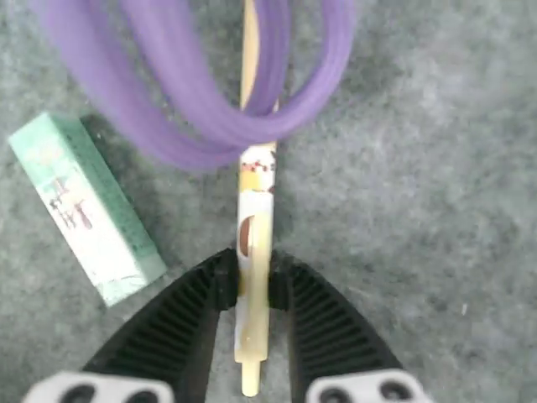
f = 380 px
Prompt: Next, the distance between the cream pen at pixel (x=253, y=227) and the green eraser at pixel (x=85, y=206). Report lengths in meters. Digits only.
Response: 0.051

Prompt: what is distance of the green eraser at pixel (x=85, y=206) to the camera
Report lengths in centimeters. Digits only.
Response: 11.4

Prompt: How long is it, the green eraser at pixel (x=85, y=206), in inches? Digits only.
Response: 2.4

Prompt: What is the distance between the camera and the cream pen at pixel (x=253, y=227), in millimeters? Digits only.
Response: 117

